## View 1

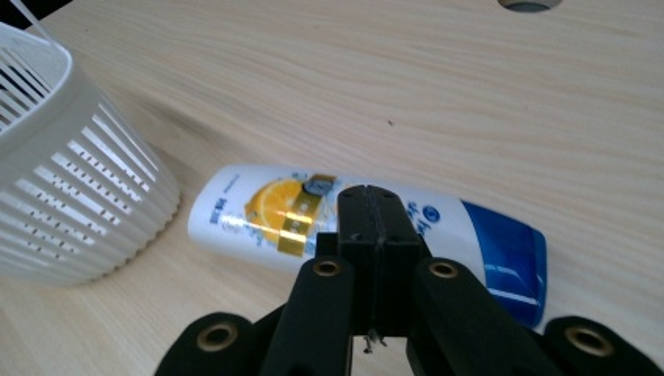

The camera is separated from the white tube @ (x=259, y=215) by 0.165 m.
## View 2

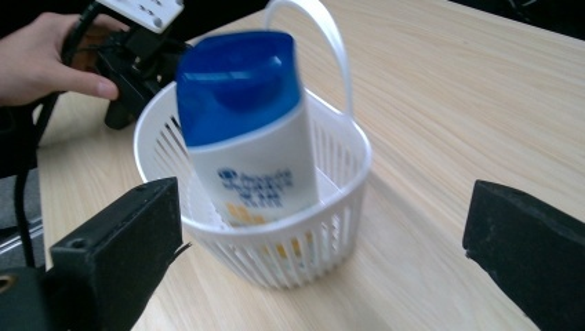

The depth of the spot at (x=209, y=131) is 0.120 m.
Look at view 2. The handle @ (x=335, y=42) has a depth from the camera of 0.148 m.
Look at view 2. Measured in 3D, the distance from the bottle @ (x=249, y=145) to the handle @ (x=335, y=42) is 0.072 m.
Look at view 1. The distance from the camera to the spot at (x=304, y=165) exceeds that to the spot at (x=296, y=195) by 0.058 m.
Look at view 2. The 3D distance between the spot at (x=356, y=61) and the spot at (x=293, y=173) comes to 0.299 m.
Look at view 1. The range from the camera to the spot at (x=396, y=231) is 0.080 m.
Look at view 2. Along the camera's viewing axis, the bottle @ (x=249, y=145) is 0.120 m out.
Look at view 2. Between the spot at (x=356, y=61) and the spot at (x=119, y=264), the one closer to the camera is the spot at (x=119, y=264).
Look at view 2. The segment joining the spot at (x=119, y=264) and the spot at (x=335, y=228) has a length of 0.124 m.
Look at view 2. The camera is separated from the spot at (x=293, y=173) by 0.137 m.
